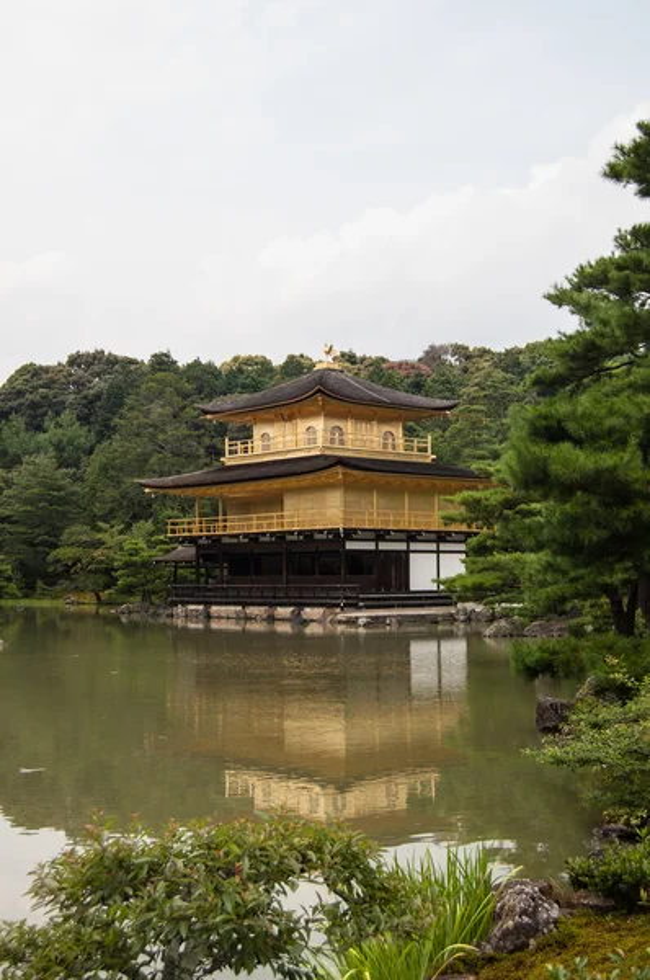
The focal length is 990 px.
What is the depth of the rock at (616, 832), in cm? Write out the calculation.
Endpoints: (594, 832), (637, 832)
True span: about 29.8 cm
Span in pixels = 637 - 594 = 43 px
Distance from the camera = focal length * true span / span in pixels = 990 * 29.8 / 43 = 686.1 cm
